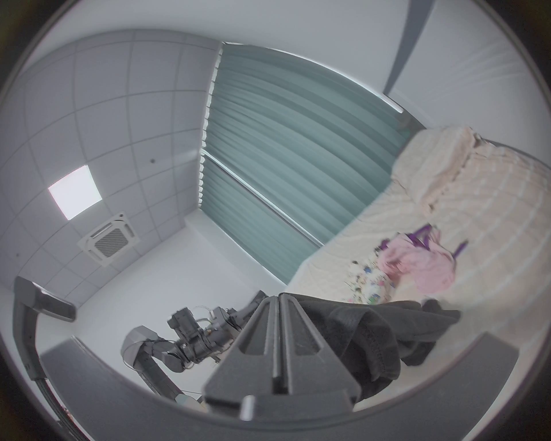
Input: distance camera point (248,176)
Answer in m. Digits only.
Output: 2.17
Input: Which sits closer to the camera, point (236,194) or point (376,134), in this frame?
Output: point (376,134)
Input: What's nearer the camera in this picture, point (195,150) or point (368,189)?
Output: point (368,189)
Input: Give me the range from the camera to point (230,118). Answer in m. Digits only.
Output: 1.79
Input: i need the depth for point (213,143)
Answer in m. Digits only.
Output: 2.21
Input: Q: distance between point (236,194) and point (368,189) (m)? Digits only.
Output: 2.03
